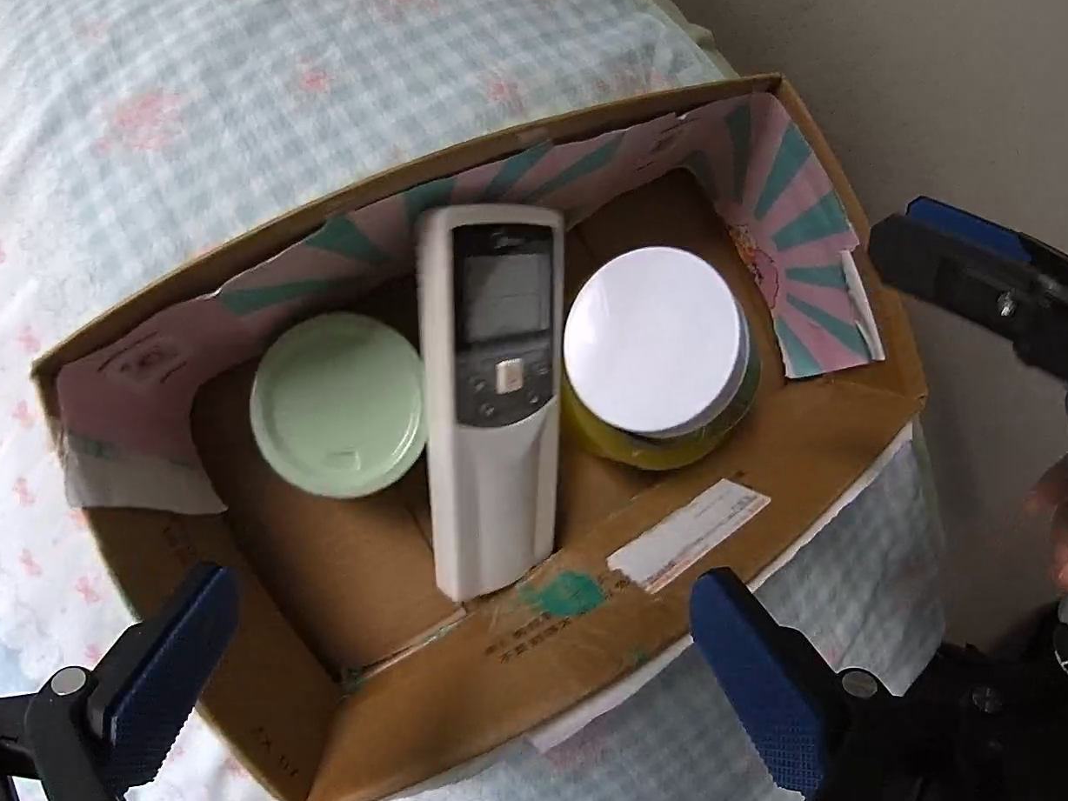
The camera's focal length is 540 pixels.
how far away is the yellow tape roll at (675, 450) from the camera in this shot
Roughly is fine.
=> Approx. 9 in
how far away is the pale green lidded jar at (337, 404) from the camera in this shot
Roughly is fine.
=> Approx. 8 in
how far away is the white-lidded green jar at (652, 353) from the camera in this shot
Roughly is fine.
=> Approx. 7 in
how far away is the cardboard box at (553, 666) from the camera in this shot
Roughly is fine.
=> Approx. 7 in
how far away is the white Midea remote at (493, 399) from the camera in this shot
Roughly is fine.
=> Approx. 8 in
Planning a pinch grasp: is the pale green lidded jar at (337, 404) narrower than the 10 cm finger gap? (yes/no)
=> Yes
